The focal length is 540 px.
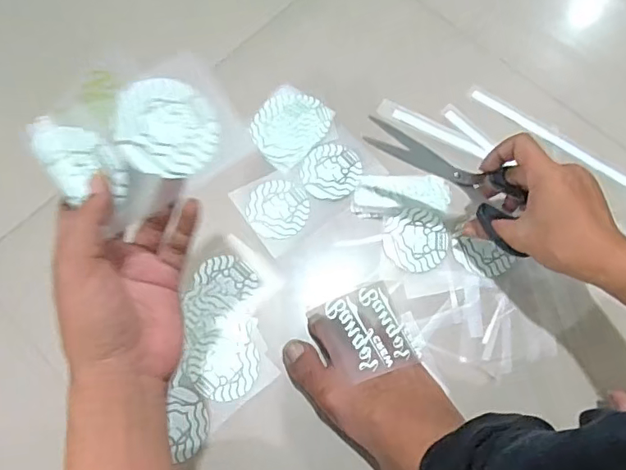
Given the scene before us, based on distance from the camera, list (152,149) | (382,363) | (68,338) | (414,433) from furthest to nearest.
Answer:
(382,363), (414,433), (152,149), (68,338)

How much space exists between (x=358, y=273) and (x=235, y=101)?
243mm

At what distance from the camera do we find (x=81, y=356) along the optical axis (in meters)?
0.323

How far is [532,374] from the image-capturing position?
0.533 metres

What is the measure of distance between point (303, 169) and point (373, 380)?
0.244 meters

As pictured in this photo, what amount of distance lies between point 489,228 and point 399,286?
0.108m

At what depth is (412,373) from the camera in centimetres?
50.0

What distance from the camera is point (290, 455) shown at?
0.515 metres

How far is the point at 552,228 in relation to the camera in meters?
0.473

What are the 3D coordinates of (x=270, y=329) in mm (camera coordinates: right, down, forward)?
(-43, 95, 552)

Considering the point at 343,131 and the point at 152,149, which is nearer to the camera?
the point at 152,149

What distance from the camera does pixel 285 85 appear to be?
636mm

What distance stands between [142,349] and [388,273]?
292mm

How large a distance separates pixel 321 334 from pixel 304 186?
0.167 m

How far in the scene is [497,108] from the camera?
62.6cm

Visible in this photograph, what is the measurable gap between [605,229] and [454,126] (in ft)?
0.739

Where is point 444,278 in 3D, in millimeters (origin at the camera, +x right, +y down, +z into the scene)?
(136, 46, 566)

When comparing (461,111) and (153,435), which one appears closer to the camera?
(153,435)

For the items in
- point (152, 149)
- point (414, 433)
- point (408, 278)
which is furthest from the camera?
point (408, 278)

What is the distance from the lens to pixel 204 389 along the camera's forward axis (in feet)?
1.738

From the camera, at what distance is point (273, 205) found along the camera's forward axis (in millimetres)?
593

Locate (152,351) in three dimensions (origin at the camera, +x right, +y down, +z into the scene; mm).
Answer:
(-103, 75, 349)
